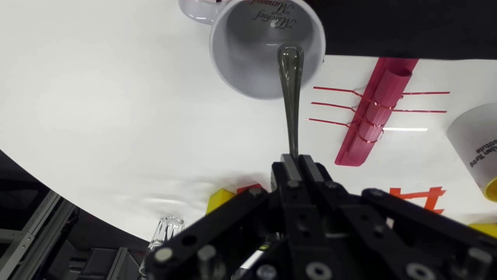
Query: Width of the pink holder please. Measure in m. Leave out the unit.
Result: 0.040
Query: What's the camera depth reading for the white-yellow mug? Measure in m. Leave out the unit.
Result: 0.325
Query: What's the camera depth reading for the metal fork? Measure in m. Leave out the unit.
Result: 0.181
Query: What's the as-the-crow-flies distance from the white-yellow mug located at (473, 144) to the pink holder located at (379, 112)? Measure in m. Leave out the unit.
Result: 0.122
